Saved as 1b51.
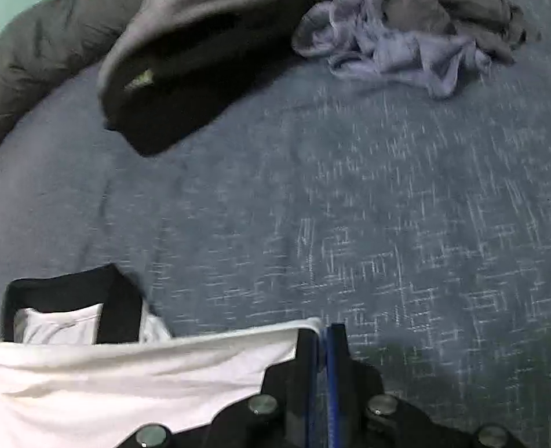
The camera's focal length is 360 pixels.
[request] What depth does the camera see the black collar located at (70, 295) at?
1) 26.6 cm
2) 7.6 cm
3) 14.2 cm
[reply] 1
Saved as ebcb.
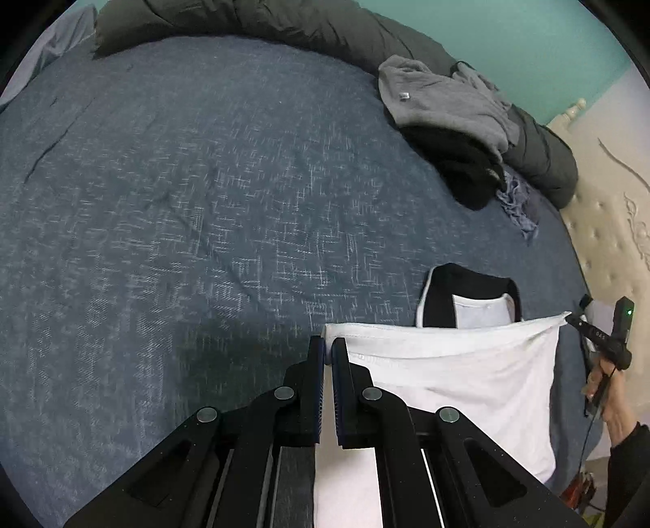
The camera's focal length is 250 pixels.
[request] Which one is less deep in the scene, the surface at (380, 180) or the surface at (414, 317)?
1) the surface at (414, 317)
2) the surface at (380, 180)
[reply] 1
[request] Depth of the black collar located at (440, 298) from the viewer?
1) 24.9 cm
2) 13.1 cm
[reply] 1
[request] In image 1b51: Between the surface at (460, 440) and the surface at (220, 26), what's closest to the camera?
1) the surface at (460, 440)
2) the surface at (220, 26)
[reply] 1
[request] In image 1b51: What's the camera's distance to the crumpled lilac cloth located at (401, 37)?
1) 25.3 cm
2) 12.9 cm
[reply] 1
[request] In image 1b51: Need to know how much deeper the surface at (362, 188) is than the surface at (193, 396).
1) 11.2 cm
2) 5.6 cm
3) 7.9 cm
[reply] 2
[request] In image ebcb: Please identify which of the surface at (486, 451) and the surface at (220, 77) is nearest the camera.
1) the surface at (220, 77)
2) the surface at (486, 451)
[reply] 2
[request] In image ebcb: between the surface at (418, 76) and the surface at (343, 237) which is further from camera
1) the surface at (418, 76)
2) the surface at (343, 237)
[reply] 1
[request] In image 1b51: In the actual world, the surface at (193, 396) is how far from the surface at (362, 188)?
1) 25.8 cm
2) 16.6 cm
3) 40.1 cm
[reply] 2
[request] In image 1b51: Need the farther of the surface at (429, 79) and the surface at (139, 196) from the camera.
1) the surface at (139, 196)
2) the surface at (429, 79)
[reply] 1
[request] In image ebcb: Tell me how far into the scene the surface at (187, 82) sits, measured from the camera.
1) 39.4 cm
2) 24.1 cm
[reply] 2
